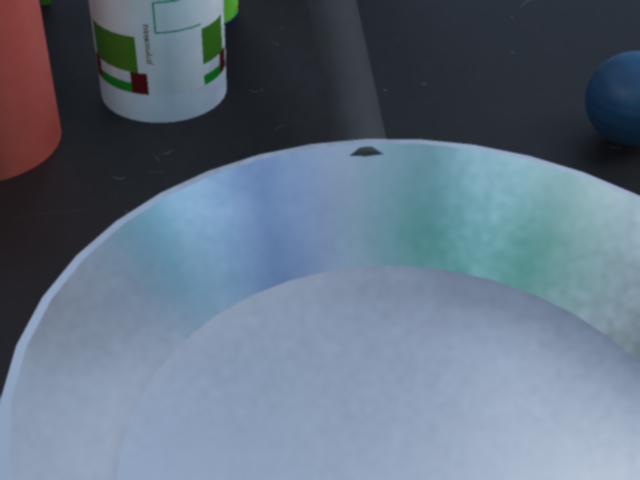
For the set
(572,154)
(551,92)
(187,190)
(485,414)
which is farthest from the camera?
(551,92)

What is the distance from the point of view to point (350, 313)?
358 mm

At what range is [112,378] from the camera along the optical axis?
0.315m

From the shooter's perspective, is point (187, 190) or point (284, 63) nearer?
point (187, 190)

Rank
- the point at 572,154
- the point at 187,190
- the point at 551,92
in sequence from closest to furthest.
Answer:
1. the point at 187,190
2. the point at 572,154
3. the point at 551,92

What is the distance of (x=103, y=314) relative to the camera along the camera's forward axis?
318 mm

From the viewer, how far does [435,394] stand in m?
0.329

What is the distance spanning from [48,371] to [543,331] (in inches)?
6.84

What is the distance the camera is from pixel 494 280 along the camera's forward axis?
0.374m

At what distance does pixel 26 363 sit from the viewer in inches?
11.08

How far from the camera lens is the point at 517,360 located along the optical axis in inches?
13.45

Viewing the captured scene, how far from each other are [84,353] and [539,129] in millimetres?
254

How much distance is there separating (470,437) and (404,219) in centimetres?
9.6

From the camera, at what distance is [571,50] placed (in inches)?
20.69

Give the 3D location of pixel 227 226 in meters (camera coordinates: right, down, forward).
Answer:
(-0.034, -0.005, 0.357)

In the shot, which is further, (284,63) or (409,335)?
(284,63)

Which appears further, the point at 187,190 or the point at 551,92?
the point at 551,92

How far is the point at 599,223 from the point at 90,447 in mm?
194

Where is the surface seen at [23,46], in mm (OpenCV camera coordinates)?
(-121, -79, 399)

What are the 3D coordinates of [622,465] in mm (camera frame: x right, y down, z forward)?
(95, 71, 308)

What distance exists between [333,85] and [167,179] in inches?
3.37

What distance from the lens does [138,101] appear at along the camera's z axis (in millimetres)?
454

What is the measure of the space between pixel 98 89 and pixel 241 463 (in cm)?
24.4
